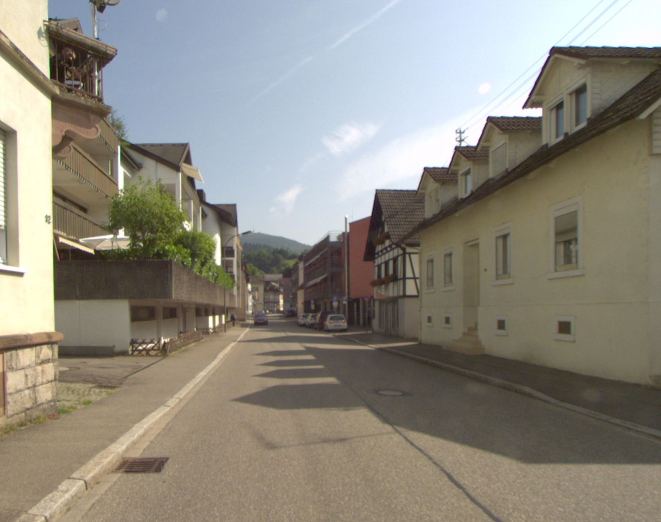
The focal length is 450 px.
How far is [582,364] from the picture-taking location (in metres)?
11.1

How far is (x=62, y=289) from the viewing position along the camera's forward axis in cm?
1397

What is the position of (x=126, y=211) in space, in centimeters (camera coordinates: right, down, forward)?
(-670, -158, 1415)

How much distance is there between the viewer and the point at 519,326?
44.9 ft

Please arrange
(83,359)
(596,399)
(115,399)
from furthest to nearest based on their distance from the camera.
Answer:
(83,359)
(596,399)
(115,399)

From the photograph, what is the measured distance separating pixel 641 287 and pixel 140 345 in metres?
13.4

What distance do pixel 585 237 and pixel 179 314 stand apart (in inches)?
764

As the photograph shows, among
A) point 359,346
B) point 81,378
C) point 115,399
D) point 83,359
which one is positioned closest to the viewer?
point 115,399

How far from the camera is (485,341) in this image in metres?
15.7

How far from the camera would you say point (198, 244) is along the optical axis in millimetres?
18919

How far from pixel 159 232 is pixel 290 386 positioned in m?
8.75

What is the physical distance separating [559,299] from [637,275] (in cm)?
242

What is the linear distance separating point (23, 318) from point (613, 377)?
36.0 feet

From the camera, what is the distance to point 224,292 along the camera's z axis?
33075mm

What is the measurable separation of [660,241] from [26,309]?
1083cm

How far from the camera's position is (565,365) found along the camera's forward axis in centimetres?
1162

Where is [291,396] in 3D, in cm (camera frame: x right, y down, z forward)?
(-84, 273, 878)

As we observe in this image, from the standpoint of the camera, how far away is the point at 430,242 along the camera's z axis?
21.4m

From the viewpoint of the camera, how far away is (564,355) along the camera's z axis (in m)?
11.7

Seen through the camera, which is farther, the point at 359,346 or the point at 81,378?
the point at 359,346

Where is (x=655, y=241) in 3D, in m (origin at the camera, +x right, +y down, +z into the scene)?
(5.91, -0.26, 9.48)

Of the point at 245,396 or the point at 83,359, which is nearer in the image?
the point at 245,396

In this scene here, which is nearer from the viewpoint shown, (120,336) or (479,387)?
(479,387)
